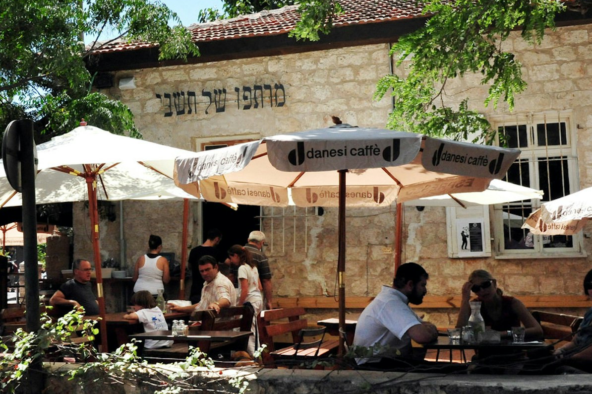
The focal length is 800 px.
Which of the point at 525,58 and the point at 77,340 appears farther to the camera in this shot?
the point at 525,58

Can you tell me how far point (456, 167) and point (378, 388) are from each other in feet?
5.82

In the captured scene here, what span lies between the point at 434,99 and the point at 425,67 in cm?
172

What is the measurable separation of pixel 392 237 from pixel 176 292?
10.4ft

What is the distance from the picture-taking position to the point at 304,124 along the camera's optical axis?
11.3 metres

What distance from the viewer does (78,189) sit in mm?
8278

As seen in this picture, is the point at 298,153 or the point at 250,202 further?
the point at 250,202

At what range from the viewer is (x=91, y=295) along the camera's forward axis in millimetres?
8411

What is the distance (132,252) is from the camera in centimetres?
1182

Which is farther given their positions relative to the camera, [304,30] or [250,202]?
[304,30]

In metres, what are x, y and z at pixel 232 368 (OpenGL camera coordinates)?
(-0.38, -1.02, -4.79)

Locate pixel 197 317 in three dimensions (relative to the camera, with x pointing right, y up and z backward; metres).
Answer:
(-0.88, -1.07, -7.11)

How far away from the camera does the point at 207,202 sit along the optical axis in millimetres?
12129

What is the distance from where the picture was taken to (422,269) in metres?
5.25

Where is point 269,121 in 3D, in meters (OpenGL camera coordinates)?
(-0.37, 1.08, -11.41)

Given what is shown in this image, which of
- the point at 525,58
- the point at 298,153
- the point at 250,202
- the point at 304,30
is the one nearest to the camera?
the point at 298,153

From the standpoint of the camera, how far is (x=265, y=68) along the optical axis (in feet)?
37.7

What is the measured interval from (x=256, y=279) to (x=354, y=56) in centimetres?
399

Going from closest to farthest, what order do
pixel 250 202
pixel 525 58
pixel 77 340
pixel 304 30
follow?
pixel 77 340, pixel 250 202, pixel 304 30, pixel 525 58

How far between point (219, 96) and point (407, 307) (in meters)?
7.04

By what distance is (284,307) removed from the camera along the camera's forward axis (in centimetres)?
1122

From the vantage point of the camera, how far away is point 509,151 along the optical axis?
5.75 meters

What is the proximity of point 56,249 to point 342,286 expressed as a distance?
7742mm
